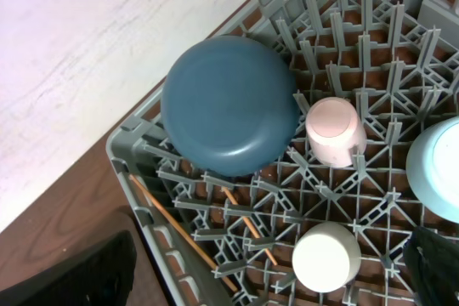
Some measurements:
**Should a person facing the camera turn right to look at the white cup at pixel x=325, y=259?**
no

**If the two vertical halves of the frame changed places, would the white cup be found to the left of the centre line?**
yes

